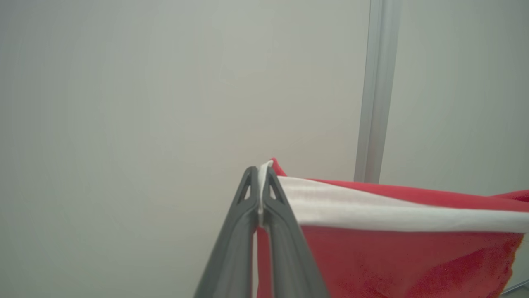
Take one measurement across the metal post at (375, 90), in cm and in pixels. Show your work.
Real span ≈ 4.8 cm
Opposite edges: (363, 89), (391, 92)
Apparent span = √((391 - 363)² + (92 - 89)²) = 28 px
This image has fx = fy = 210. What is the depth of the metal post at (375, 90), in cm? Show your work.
Depth = focal length · real span / apparent span = 210 · 4.8 / 28 = 36.0 cm
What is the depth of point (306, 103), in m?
0.332
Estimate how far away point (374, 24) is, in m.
0.362
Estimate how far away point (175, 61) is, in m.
0.290
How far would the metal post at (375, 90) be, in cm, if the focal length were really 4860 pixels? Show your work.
Depth = focal length · real span / apparent span = 4860 · 4.8 / 28 = 833.1 cm
